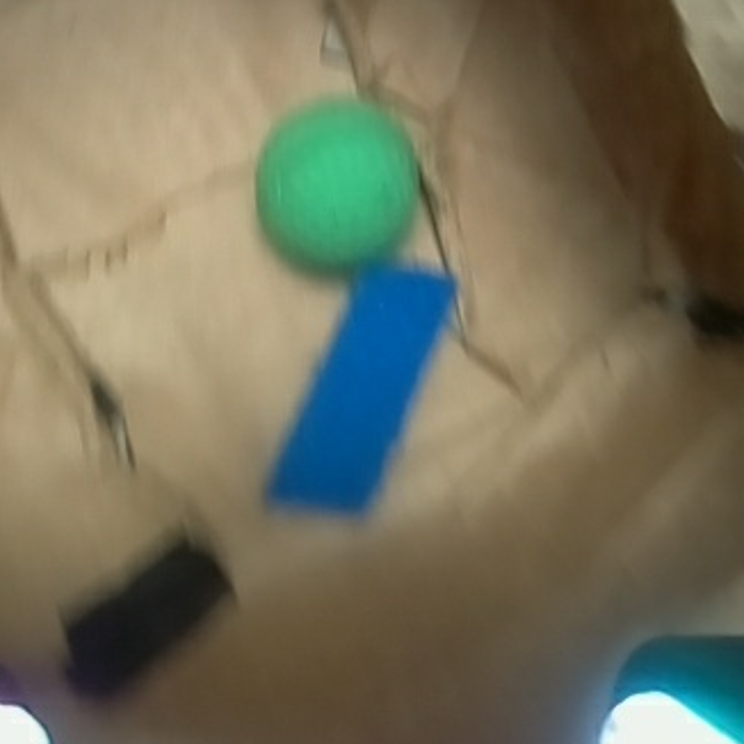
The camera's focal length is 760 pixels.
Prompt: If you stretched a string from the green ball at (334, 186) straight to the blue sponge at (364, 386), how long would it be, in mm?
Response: 51 millimeters

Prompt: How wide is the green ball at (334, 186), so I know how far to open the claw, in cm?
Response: 4 centimeters

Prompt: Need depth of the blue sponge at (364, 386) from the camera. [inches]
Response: 8 inches

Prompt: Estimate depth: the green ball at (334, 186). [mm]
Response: 171 millimeters

